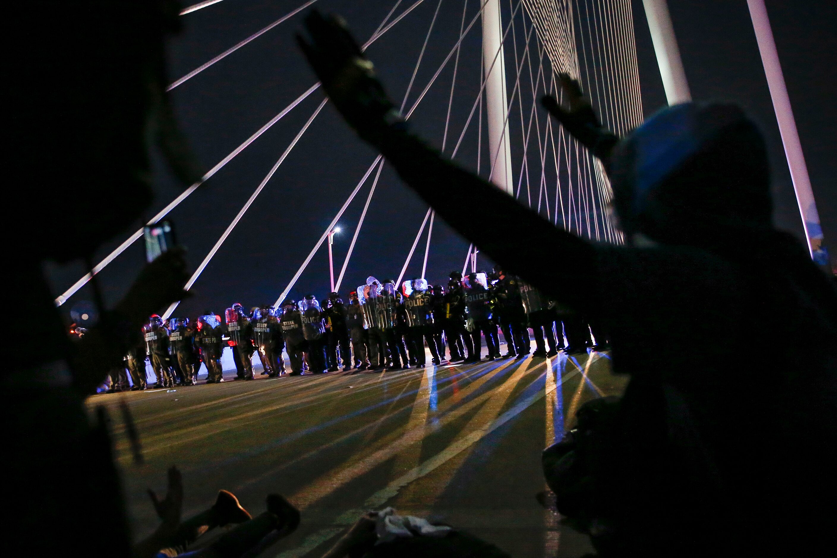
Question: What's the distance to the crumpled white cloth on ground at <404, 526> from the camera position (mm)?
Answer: 3025 millimetres

